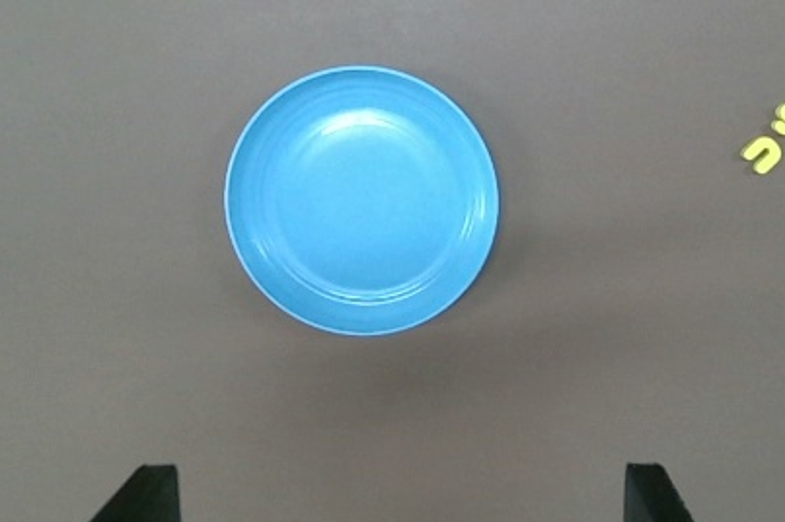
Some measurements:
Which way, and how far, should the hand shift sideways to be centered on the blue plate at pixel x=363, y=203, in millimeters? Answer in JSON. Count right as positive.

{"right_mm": -56}

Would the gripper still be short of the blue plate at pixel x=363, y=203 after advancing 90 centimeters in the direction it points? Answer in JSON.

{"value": false}

